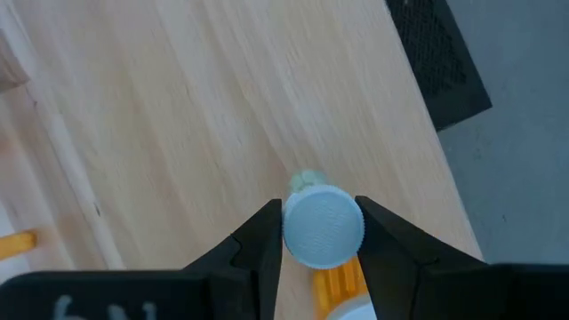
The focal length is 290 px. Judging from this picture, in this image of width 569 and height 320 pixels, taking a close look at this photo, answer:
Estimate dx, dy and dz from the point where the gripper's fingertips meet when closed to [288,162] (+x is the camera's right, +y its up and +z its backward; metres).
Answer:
(-0.011, 0.018, -0.053)

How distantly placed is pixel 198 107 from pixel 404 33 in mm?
562

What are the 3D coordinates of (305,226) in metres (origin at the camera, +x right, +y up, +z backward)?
(0.005, -0.021, -0.093)

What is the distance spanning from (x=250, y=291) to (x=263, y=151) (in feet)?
0.334

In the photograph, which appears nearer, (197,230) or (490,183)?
(197,230)

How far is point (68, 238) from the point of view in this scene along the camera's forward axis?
31.1 centimetres

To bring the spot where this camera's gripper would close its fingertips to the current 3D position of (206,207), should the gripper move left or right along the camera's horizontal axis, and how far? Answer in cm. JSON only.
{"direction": "left", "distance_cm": 5.7}

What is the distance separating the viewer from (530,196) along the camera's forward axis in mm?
1135

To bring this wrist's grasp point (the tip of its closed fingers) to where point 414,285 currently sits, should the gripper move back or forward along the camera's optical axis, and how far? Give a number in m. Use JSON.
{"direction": "back", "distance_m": 0.045}

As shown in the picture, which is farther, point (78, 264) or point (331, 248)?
point (78, 264)

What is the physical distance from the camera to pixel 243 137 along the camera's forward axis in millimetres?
162

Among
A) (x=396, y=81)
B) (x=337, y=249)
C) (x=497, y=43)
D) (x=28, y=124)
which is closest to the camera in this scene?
(x=337, y=249)

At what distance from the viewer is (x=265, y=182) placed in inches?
6.41

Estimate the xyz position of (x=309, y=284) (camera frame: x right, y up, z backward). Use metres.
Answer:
(0.012, -0.070, -0.164)

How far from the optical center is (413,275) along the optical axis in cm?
6.4

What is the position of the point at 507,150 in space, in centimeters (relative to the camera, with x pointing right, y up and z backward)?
(86.2, 4.4, -113.1)

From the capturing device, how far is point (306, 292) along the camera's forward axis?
0.537ft

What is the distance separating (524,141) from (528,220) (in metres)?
0.316

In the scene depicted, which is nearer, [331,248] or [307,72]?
[331,248]

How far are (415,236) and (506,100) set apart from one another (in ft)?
4.457

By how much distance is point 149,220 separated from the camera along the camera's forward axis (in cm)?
16.3

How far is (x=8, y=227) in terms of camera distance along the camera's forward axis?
311 mm

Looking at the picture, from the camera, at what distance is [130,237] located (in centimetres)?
16.4

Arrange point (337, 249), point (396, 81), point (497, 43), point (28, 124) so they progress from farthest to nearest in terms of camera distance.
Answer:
point (497, 43) → point (28, 124) → point (396, 81) → point (337, 249)

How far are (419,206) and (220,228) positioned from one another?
0.113 metres

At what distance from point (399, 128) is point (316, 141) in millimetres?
48

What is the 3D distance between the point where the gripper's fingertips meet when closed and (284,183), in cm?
5.5
